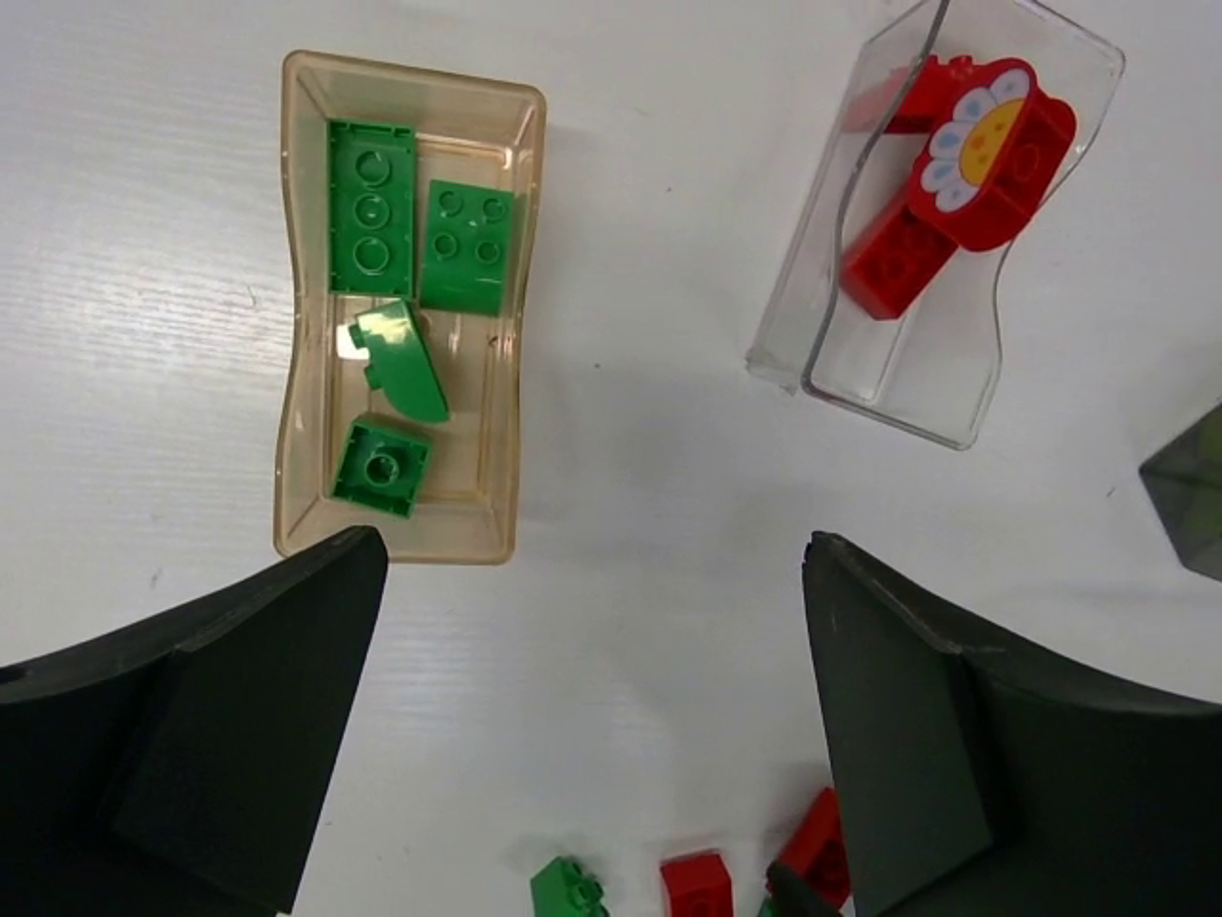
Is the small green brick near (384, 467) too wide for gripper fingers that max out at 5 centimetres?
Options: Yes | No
No
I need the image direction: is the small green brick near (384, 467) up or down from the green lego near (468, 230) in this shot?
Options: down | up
down
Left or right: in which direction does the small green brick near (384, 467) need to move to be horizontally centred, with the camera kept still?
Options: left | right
right
